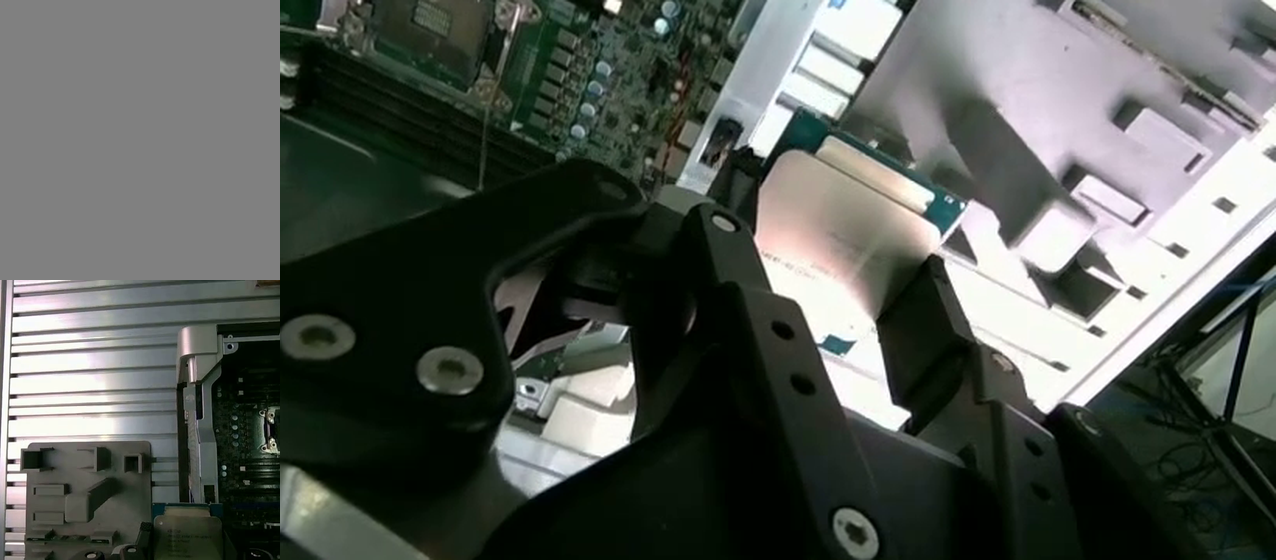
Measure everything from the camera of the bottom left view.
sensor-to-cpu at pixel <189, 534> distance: 5.5 in.
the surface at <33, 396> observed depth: 16.9 in.
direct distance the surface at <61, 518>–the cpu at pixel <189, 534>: 12.2 in.
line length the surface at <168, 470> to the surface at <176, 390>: 5.4 in.
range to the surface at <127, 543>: 14.8 in.
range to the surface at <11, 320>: 17.7 in.
